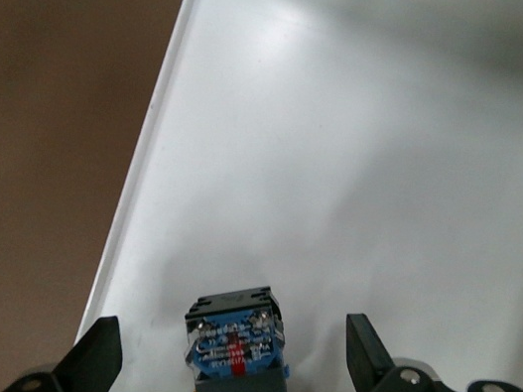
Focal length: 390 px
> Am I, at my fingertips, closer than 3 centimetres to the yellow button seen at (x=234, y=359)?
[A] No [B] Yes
[B]
